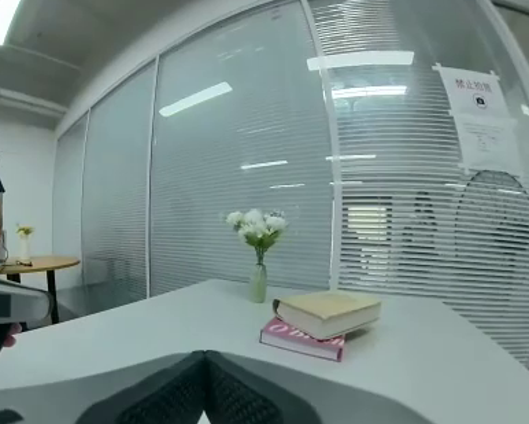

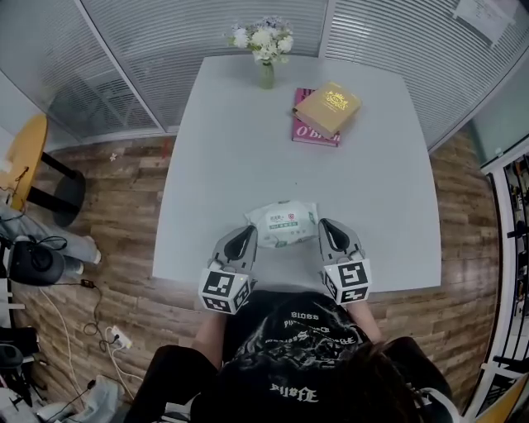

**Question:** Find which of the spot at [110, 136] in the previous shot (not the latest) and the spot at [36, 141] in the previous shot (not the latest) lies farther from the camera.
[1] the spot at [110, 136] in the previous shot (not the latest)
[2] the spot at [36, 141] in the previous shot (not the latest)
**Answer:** 2

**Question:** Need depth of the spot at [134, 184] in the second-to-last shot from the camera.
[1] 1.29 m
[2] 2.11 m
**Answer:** 1

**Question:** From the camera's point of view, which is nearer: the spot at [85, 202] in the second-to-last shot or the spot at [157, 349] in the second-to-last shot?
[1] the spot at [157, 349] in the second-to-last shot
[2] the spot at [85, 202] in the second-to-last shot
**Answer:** 1

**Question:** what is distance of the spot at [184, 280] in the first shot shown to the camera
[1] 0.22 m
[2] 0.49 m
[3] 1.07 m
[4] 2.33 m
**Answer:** 3

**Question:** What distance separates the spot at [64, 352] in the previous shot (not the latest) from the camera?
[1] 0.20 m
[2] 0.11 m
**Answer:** 1

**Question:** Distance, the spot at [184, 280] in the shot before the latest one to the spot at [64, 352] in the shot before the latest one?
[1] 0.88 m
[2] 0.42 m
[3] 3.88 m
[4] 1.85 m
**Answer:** 1

